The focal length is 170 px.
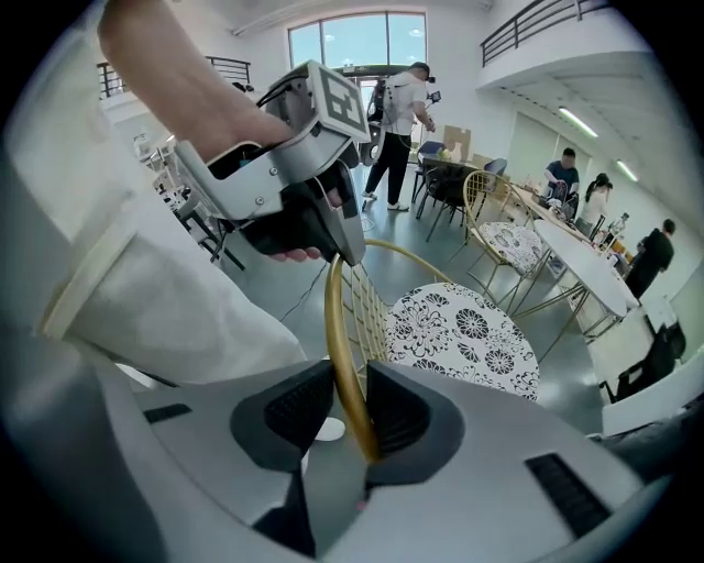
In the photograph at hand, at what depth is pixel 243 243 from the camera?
4.852ft

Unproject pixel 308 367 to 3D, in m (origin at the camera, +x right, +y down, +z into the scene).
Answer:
(-0.026, 0.053, 0.092)

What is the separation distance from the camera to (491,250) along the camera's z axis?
57.3cm

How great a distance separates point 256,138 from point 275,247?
9.9 cm

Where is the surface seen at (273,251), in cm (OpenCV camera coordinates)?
(-7.9, -2.9, 15.6)

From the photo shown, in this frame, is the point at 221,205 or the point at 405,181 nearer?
the point at 221,205

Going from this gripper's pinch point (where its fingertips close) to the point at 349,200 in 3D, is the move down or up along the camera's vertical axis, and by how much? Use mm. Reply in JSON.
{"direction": "up", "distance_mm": 121}

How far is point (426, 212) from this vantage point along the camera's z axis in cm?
175.8

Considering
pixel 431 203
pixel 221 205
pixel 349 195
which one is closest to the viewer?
pixel 221 205

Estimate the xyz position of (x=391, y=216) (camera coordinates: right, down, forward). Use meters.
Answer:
(0.422, -0.699, 1.706)

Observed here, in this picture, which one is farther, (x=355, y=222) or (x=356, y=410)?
(x=355, y=222)

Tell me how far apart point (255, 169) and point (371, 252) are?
49.66 inches

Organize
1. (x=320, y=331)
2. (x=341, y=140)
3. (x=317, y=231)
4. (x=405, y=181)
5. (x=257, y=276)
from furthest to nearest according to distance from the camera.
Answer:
(x=405, y=181), (x=257, y=276), (x=320, y=331), (x=317, y=231), (x=341, y=140)

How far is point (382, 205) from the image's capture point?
6.199 ft

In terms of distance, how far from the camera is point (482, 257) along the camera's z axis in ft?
4.021

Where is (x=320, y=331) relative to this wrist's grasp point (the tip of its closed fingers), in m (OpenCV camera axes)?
(-0.158, 0.216, 0.740)

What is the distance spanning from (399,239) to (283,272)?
100.8cm

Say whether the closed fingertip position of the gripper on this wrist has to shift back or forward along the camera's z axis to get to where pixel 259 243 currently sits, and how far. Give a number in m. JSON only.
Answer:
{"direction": "forward", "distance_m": 0.038}

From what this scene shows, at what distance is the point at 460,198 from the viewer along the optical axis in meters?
1.057

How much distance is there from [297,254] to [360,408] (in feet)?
0.490

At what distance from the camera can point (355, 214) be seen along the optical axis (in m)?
0.144

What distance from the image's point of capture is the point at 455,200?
109.3 cm

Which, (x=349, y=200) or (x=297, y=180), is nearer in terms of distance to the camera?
(x=297, y=180)

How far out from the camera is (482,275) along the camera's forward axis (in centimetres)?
108.8

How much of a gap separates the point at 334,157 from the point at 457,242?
1632mm

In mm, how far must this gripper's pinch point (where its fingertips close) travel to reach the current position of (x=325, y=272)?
1059

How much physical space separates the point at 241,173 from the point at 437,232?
1713mm
